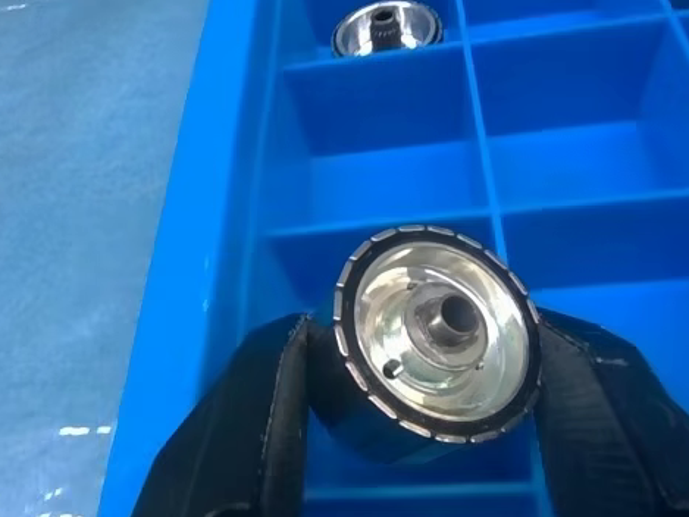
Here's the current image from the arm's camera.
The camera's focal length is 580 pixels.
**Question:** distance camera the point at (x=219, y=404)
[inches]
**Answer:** About 2.9 in.

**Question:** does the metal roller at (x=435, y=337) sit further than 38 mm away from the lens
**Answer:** yes

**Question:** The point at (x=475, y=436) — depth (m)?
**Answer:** 0.085 m or so.

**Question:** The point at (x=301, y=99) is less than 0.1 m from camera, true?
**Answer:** no

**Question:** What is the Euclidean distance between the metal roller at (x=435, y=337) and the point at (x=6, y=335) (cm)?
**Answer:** About 15.8 cm apart.

